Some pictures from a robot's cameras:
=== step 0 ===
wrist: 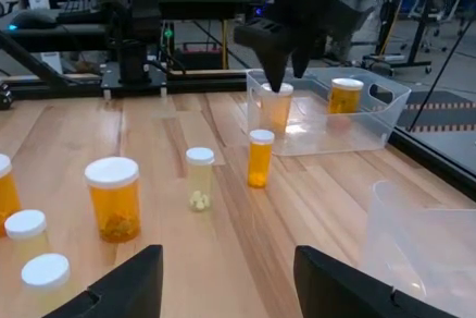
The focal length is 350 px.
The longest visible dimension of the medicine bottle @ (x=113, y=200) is 0.078 m.
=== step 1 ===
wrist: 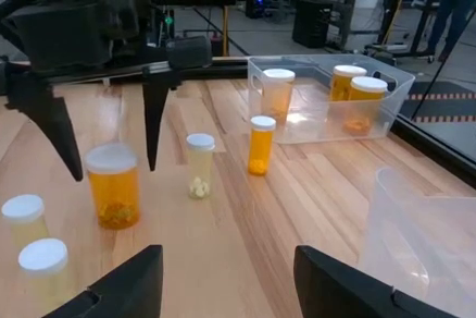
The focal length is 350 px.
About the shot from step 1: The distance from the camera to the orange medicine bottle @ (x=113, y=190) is 0.300 m.
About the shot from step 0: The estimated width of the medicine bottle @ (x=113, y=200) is 0.040 m.
